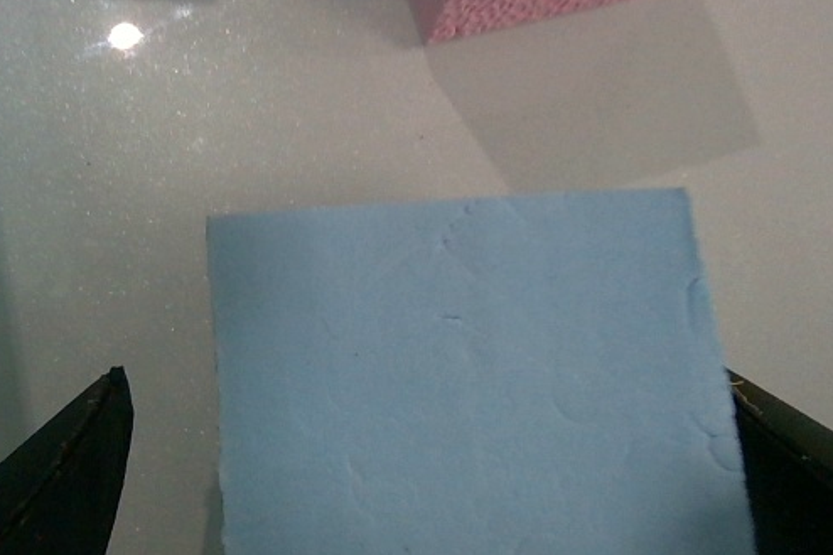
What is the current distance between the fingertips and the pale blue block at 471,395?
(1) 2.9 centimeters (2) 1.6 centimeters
1
